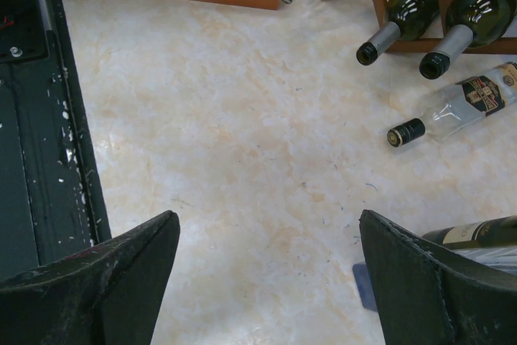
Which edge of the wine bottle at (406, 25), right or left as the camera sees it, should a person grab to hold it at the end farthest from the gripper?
right
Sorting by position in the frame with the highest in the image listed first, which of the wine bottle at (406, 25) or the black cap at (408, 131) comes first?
the wine bottle
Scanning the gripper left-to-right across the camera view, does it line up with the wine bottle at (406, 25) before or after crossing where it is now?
after
